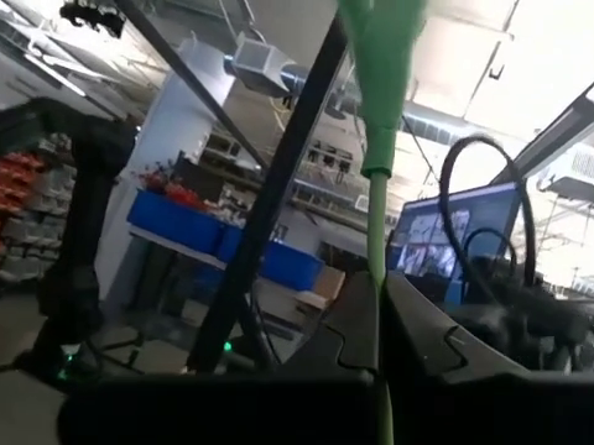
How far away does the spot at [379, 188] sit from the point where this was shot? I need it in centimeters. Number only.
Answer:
10.1
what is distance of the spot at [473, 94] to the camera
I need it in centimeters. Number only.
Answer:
295.0
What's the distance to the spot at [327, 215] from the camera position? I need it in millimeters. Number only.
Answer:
4756
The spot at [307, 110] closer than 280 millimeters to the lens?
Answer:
no
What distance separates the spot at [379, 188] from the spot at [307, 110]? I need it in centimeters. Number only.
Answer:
55.0
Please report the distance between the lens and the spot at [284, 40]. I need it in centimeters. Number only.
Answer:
325.4
